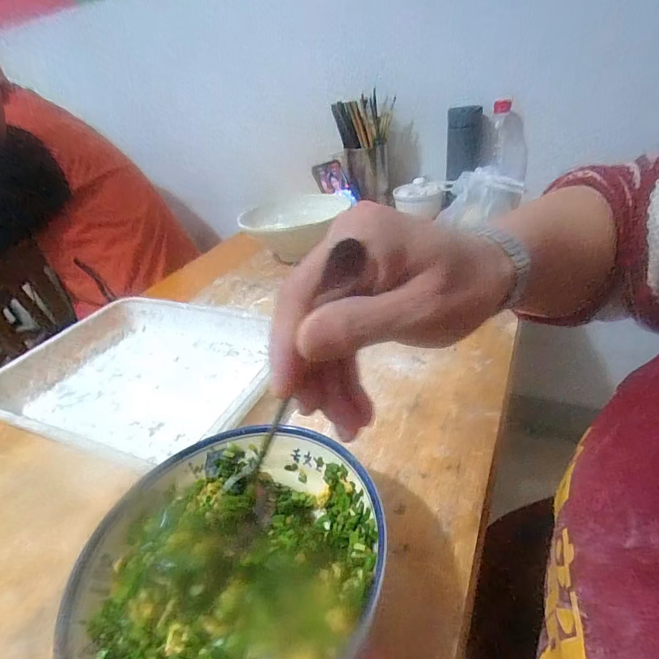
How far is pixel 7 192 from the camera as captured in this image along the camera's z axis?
3.135ft

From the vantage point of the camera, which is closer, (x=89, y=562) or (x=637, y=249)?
(x=89, y=562)

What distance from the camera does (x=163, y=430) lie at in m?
0.415

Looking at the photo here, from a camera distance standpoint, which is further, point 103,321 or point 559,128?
point 559,128

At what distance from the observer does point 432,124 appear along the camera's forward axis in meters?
0.948

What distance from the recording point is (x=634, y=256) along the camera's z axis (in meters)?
0.268

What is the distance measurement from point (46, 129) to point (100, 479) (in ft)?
2.818

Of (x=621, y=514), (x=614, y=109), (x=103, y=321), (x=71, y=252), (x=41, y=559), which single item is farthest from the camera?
(x=71, y=252)

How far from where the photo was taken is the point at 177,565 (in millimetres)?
211

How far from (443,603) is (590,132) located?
1.028 meters

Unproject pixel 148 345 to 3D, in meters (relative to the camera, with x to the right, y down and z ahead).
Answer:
(-0.253, 0.027, 0.560)

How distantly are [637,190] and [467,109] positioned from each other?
72.6 centimetres

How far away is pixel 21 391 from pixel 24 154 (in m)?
0.690

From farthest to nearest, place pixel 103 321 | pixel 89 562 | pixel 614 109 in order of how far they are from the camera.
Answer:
pixel 614 109 > pixel 103 321 > pixel 89 562

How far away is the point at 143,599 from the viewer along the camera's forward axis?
196mm

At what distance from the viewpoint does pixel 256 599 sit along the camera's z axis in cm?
20.4

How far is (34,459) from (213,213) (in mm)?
1314

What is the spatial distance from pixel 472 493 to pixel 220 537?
19.8 cm

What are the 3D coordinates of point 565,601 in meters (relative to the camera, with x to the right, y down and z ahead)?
(0.116, 0.134, 0.170)

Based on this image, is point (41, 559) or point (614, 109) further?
point (614, 109)

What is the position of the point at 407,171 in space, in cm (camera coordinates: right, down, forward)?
(21.0, -41.1, 104.8)

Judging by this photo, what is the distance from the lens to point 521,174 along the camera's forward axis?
88.8cm

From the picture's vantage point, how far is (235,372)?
48.8 centimetres
